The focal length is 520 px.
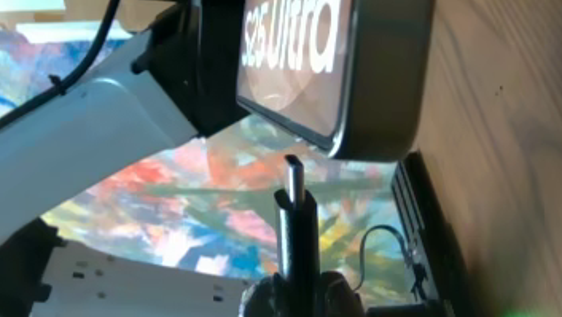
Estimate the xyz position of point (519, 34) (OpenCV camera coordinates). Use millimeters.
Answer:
(171, -89, 362)

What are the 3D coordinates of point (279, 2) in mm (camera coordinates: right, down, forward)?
(0, -25, 82)

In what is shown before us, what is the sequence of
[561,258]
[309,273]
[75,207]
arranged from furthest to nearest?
[75,207] > [561,258] > [309,273]

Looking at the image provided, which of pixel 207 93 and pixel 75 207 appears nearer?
pixel 207 93

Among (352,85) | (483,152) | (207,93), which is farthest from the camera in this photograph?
(483,152)

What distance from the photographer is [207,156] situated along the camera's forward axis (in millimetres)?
1143

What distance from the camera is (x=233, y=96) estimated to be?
0.869ft

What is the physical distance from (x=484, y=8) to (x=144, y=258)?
3.967 feet

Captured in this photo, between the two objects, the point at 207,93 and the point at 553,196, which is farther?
the point at 553,196

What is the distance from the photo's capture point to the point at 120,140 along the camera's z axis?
0.288 m

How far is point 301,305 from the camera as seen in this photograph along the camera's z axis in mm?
91

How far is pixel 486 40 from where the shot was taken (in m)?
0.411

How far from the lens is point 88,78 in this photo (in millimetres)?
282

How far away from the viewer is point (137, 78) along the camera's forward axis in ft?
0.878

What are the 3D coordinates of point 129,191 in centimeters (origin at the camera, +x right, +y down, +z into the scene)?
(-35.5, 7.7, 122.5)

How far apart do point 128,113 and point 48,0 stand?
26.44 inches

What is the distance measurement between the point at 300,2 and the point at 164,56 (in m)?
0.209

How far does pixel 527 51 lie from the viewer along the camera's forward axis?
35.4 centimetres

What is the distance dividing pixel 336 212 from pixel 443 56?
2.779 feet

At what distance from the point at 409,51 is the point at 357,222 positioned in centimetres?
132.0

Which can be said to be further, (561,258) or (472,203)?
(472,203)

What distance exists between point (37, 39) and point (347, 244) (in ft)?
2.998

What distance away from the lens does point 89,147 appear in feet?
0.952
